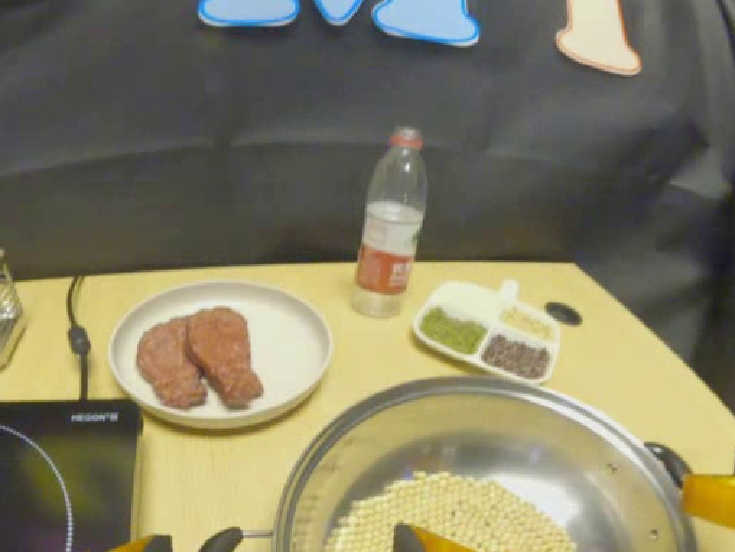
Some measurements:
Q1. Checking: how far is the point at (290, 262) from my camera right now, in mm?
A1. I'd say 621 mm.

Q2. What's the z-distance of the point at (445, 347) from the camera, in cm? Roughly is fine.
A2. Roughly 46 cm.

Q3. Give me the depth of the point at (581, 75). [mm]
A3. About 559 mm.

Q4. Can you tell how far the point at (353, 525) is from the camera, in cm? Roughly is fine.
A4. About 26 cm from the camera.

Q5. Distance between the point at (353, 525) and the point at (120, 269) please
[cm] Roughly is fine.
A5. The distance is about 47 cm.

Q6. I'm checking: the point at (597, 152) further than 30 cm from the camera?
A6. Yes

